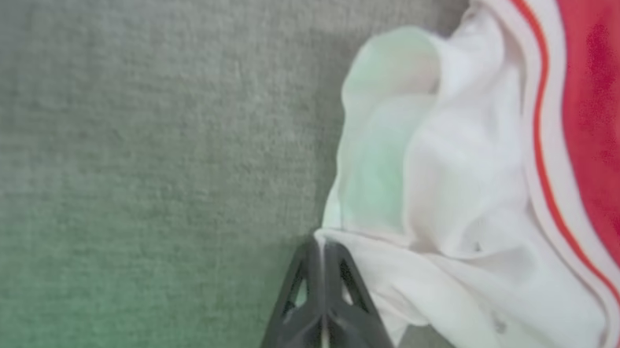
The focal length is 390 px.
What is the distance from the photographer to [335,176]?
111 millimetres

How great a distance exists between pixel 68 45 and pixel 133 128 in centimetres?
2.3

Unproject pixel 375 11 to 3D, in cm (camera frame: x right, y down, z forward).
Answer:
(1.8, -4.5, 10.9)

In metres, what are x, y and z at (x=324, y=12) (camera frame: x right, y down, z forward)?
(0.004, -0.043, 0.105)

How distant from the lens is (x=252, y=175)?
103 mm

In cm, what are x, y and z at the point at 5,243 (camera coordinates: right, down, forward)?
(-7.1, 1.6, 9.0)

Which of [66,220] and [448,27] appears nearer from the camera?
[66,220]

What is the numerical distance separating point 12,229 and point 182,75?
54 millimetres

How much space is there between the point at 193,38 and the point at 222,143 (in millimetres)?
26

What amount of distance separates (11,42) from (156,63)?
0.102 feet

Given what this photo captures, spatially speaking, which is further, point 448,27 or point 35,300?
point 448,27

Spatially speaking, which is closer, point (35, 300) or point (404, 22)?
point (35, 300)

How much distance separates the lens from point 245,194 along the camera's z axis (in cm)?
10.2

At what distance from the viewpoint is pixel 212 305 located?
0.334ft

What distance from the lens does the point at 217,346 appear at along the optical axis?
0.103 m

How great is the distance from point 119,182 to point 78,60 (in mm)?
29

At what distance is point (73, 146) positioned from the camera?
91mm

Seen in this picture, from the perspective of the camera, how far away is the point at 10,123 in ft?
0.290

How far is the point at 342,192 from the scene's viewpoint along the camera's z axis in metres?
0.107

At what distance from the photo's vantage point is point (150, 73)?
3.72 inches
